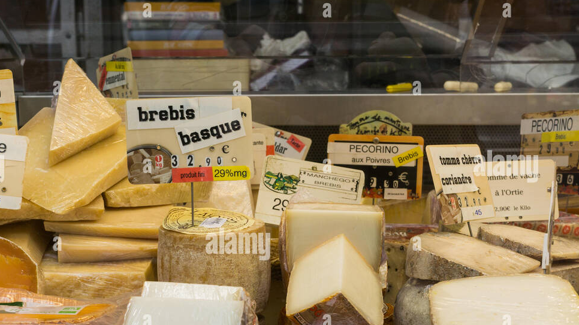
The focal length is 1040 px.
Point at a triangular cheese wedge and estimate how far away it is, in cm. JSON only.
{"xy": [80, 115], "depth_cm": 99.5}
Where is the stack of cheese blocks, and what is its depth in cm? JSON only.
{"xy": [66, 200], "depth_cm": 91.6}
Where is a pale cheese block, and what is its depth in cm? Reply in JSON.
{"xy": [512, 318], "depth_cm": 72.3}
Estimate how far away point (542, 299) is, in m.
0.742
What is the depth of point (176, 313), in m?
0.737
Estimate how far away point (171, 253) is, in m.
0.840
